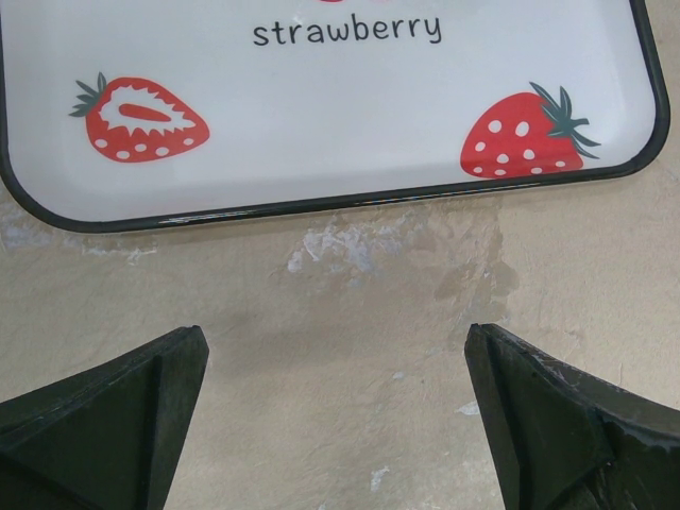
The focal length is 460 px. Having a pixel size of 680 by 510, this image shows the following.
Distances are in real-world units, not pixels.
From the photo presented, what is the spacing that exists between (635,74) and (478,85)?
0.096 metres

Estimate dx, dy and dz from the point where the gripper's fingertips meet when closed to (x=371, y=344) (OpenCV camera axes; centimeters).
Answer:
(1.7, 2.0, 8.8)

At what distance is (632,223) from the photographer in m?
0.260

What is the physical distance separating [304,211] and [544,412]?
16.0 cm

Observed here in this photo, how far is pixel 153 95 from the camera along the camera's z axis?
0.242 meters

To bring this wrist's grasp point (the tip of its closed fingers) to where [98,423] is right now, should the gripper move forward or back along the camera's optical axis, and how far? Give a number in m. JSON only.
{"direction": "back", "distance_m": 0.057}

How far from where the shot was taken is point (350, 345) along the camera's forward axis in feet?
0.773

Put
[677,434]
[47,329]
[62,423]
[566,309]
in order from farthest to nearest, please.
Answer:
[566,309] → [47,329] → [62,423] → [677,434]

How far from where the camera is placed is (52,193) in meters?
0.222

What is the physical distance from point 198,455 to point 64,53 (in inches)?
8.44

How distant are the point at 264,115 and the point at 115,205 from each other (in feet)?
0.288

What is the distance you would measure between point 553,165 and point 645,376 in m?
0.130

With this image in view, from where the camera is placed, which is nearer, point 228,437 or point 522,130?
point 228,437

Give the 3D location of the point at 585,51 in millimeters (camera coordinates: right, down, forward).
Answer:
(150, -124, 270)

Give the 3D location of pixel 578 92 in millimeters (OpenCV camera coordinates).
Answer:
(142, -97, 265)

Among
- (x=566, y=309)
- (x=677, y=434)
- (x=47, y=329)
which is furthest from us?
(x=566, y=309)

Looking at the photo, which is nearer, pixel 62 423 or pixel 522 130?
pixel 62 423

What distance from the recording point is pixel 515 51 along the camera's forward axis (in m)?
0.266

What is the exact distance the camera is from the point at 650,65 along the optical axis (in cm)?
25.8

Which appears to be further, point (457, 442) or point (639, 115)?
point (639, 115)

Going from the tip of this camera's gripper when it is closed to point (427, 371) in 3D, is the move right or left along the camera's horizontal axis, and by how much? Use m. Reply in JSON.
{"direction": "right", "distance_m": 0.047}

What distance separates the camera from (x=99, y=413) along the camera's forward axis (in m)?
0.092

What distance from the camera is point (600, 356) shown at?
24.7cm

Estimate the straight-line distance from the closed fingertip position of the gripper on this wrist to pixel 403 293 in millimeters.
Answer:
100

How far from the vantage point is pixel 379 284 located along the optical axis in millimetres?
242

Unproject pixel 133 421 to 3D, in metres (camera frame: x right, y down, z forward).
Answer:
(-0.047, 0.038, 0.105)

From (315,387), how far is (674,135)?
26.4 cm
